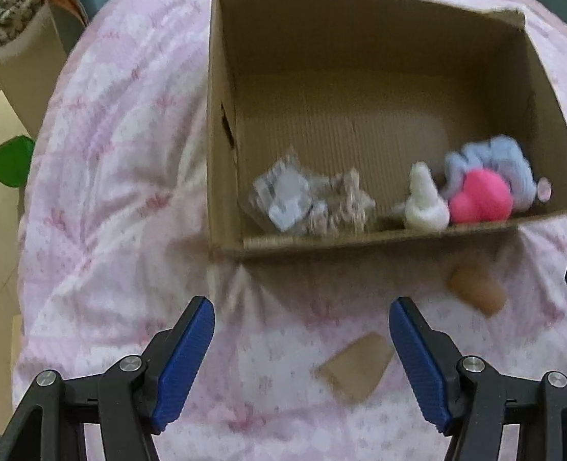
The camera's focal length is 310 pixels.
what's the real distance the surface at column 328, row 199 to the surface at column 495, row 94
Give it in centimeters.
Around 22.6 centimeters, point to point.
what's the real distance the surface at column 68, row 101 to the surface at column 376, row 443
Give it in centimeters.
Around 42.9 centimeters, point to point.
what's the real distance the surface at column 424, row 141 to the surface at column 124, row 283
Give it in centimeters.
Around 28.5 centimeters, point to point.
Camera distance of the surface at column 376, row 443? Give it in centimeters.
16.3 centimeters, roughly.
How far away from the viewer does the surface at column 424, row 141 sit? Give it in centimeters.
Roughly 26.4 centimeters from the viewpoint.
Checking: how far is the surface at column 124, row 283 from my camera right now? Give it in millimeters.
The surface at column 124, row 283 sits about 215 millimeters away.
